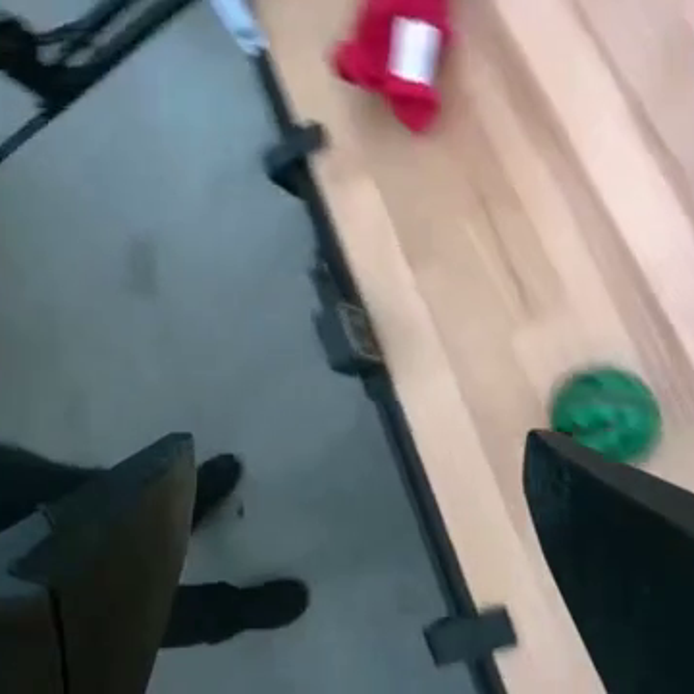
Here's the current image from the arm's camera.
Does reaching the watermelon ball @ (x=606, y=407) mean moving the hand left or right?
right
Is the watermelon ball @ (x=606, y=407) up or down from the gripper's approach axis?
down
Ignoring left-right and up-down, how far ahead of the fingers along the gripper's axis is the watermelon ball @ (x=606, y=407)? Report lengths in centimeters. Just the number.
21.9
